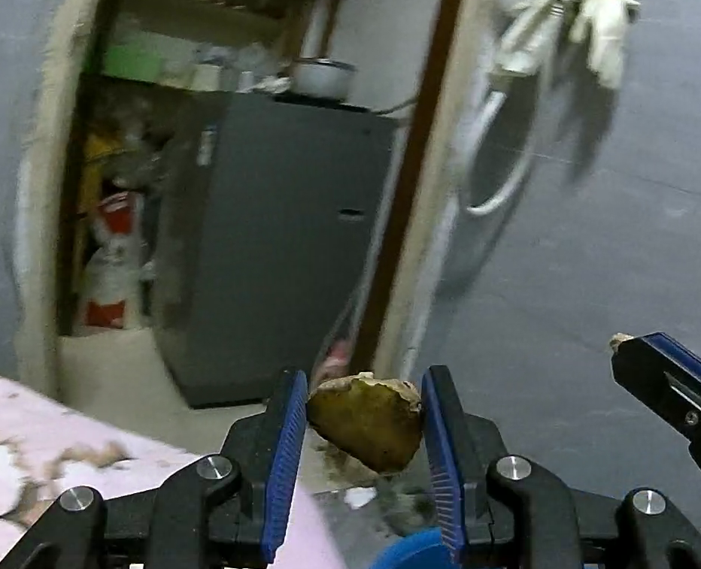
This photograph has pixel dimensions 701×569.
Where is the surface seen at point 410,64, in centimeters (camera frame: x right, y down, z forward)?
(17.1, -63.2, 121.7)

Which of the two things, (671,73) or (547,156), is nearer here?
(671,73)

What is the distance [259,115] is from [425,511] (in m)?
1.00

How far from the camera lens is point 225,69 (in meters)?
1.76

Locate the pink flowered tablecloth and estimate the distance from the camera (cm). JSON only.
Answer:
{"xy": [3, 515], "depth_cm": 22.7}

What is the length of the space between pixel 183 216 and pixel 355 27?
37.35 inches

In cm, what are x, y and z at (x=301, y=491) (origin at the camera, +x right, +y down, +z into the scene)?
(-4.8, 20.7, 42.6)

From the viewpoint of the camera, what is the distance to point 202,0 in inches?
61.55

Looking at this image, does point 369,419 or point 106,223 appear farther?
point 106,223

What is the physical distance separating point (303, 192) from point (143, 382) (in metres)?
0.73

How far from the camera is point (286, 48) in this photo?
1.78m

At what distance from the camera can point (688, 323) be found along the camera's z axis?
1.831 ft

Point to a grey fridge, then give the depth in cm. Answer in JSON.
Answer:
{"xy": [281, 244], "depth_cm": 116.0}

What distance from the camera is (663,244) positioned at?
1.971ft

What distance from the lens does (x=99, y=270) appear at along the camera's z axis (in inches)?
55.69

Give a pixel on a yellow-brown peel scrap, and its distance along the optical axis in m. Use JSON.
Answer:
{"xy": [365, 424], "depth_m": 0.116}

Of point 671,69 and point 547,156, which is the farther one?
point 547,156

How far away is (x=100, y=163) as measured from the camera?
4.356 ft

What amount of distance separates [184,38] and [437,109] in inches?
53.48

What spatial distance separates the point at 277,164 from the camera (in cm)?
107.7
